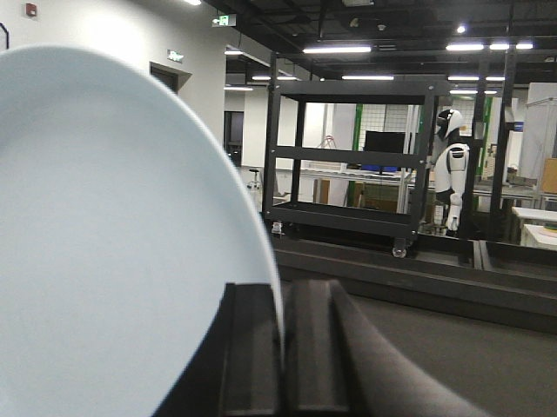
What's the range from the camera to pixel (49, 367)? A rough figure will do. Approx. 162 mm
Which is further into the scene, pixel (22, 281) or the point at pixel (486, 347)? The point at pixel (486, 347)
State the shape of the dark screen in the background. Rectangular
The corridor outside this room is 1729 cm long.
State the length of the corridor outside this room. 1729 cm
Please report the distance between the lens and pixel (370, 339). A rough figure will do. Approx. 86 mm
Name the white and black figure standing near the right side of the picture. A humanoid robot
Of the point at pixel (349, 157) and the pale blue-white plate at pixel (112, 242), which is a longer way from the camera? The point at pixel (349, 157)
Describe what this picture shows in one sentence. A large pale, rounded object fills the left foreground of an indoor workspace with black metal shelving, a white and black humanoid robot and ceiling strip lights behind it.
